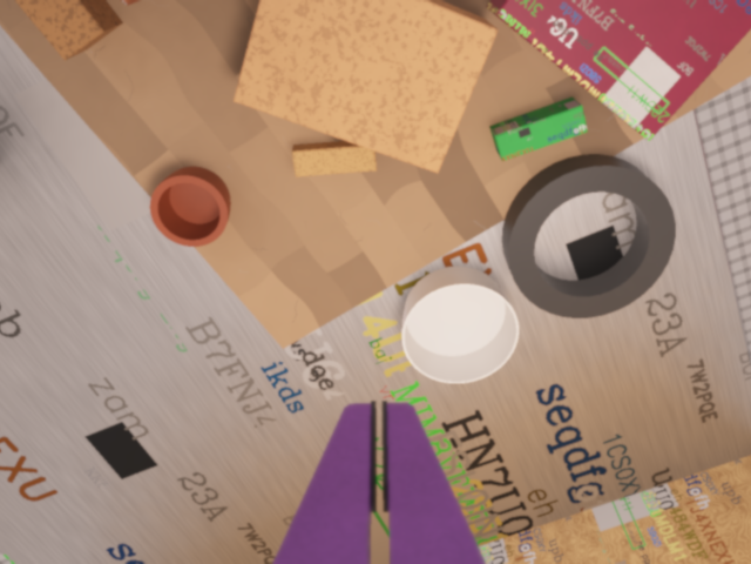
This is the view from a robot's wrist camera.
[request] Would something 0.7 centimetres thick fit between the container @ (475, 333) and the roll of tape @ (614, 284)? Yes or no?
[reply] yes
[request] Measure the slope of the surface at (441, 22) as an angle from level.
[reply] 0°
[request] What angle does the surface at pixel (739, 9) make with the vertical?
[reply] 90°
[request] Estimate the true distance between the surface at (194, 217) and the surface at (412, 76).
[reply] 17.7 centimetres
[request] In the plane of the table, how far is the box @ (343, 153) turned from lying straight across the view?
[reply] 5°
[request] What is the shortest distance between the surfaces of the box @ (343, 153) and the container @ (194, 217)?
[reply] 4.5 centimetres
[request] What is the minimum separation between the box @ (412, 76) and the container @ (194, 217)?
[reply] 5.9 centimetres
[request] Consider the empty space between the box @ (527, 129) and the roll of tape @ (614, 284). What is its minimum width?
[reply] 2.1 centimetres
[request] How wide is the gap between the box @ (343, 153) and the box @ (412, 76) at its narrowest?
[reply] 0.5 centimetres
